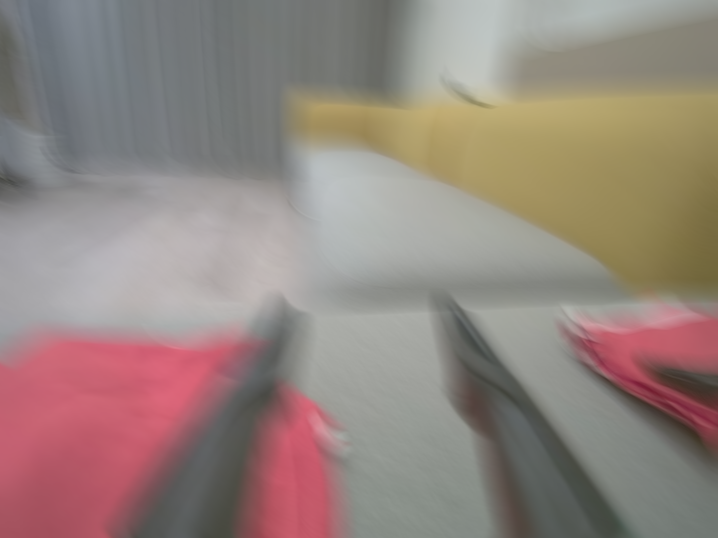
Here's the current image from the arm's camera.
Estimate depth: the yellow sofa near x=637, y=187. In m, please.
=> 0.69
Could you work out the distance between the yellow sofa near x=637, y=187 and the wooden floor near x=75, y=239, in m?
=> 1.93
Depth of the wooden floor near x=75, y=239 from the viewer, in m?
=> 1.54
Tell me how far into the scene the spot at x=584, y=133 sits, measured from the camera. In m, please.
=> 0.84
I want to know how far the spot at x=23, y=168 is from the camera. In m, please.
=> 2.40
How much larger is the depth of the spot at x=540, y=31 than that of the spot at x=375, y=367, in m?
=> 1.30
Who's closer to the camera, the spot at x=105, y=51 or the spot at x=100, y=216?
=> spot at x=100, y=216
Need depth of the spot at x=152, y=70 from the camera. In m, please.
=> 3.00
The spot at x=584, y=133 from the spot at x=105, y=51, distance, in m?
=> 3.53
